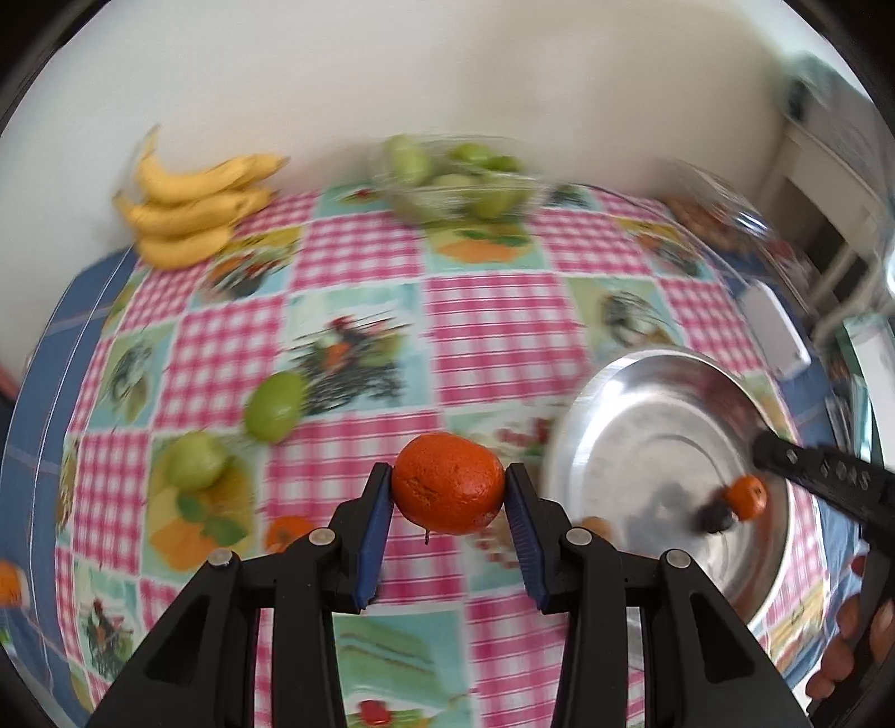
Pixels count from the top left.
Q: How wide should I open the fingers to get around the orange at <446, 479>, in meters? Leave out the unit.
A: 0.037
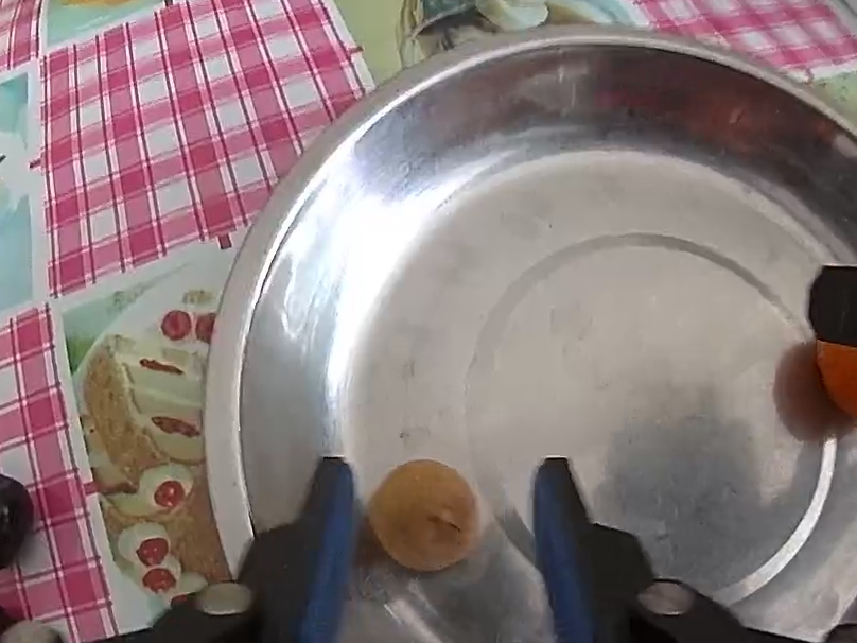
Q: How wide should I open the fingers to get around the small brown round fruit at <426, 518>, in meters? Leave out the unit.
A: 0.024
